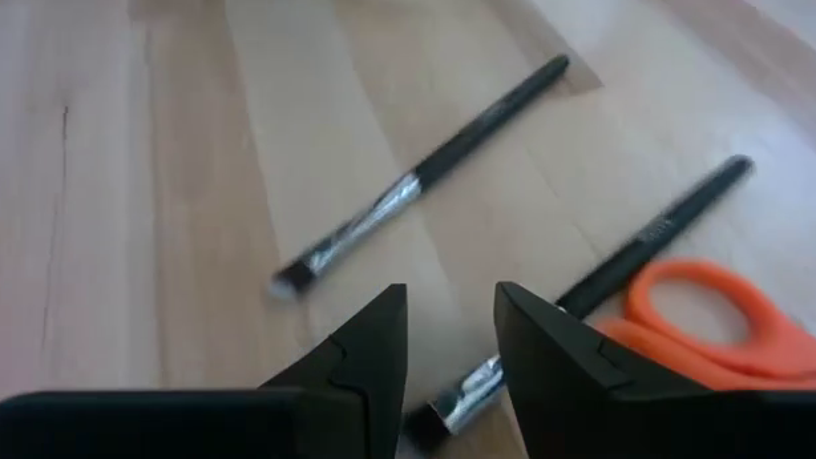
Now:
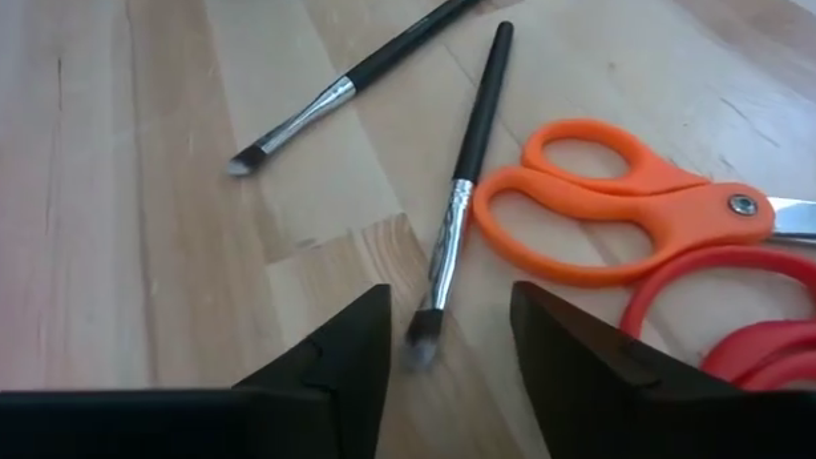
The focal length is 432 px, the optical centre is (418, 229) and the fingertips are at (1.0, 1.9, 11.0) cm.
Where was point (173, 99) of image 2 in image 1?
[201, 180]
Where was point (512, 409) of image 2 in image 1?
out of view
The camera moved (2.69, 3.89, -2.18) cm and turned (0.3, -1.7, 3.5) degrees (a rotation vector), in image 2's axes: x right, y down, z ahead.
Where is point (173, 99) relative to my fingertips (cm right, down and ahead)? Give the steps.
In image 1: (201, 180)
Lens distortion: small
Corrected for the turn = (201, 180) rotated by (-0.3, 1.7, -3.5) degrees = (214, 196)
Disparity in y = 196 − 99 = 97 px
Pixels from centre = 196 − 229 = -33 px
Depth = (focal length × move down − pixels from centre × move ahead) / disparity = (432 × 3.89 − (-33) × (-2.18)) / 97 = (1680.48 − 71.94) / 97 = 1608.54 / 97 = 16.6 cm
Right of the camera = (x − centre x) × depth / focal length = (173 − 418) × 16.6 / 432 = -9.4 cm
Down from the camera = (y − centre y) × depth / focal length = (99 − 229) × 16.6 / 432 = -5.0 cm
From the fingertips = (right, down, depth) − fingertips = (-9.4, -5.0, 16.6) − (1.0, 1.9, 11.0) = (-10.4, -6.9, 5.6) cm
Between the fingers? no
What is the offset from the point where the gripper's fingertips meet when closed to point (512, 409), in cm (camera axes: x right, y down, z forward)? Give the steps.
In image 1: out of view, so can't triangulate
Depth by eye ≈ 9.7 cm
Right of the camera = (x − centre x) × depth / focal length = (512 − 418) × 9.7 / 432 = 2.1 cm
Down from the camera = (y − centre y) × depth / focal length = (409 − 229) × 9.7 / 432 = 4.0 cm
From the fingertips = (right, down, depth) − fingertips = (2.1, 4.0, 9.7) − (1.0, 1.9, 11.0) = (1.1, 2.1, -1.3) cm
Between the fingers? maybe
